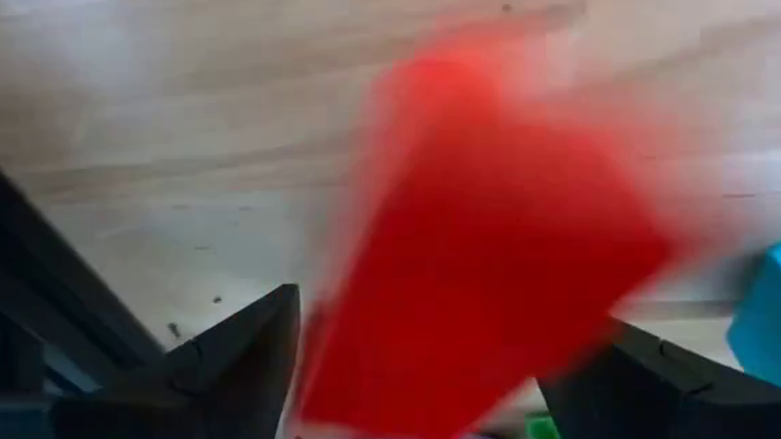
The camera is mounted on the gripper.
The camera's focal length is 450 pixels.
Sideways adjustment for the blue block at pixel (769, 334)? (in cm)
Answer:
7.1 cm right
